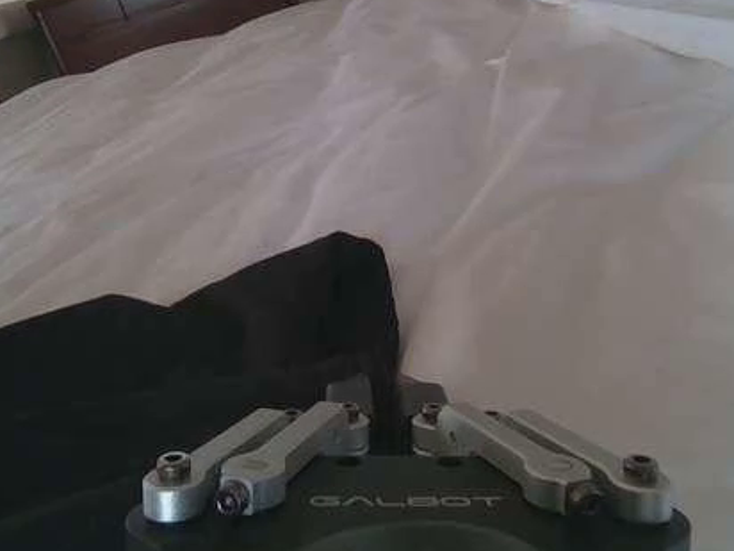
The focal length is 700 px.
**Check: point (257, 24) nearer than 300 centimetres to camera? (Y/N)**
Y

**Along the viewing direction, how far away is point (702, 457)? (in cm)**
20.3 centimetres

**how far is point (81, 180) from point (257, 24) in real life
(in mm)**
871 millimetres

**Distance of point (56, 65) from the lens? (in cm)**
327.6 centimetres

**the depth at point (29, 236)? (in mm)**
591 millimetres

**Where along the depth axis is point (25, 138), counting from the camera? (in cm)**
107.2 centimetres

